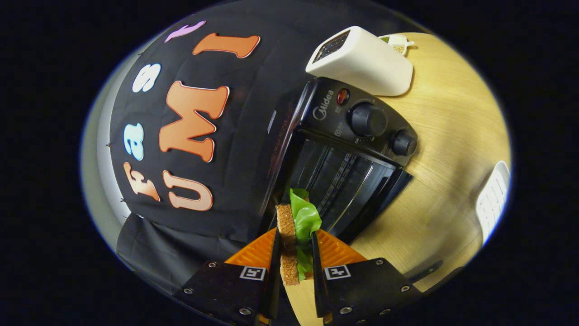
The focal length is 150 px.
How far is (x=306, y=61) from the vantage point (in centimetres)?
42.6

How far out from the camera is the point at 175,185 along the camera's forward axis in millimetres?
573

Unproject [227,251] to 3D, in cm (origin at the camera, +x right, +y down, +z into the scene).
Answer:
(-39.7, 56.7, 69.3)

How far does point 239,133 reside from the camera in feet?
1.749

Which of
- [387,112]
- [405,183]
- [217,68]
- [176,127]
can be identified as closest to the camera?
[387,112]

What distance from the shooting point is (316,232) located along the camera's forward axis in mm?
124

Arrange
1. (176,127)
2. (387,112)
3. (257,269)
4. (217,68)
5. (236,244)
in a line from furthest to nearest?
(236,244), (176,127), (217,68), (387,112), (257,269)

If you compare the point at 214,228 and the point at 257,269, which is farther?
the point at 214,228

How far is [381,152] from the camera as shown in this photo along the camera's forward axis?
0.409 feet

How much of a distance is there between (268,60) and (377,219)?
0.634m

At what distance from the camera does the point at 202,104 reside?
17.04 inches

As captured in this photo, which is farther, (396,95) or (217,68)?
(217,68)

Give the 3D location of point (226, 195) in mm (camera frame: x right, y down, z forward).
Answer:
(-328, 148, 663)

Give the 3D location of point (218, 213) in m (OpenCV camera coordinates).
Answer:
(-0.419, 0.285, 0.710)

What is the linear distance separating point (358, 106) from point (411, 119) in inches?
6.27

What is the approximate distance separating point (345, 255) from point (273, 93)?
1.859ft

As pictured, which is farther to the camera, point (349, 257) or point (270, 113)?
point (270, 113)

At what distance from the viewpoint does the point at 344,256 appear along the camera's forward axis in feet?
0.274

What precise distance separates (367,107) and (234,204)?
755 millimetres

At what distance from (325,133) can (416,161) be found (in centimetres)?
15.8

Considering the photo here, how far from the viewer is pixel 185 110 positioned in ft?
1.381

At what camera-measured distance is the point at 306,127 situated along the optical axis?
0.318 ft

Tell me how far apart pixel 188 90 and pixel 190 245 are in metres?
0.946
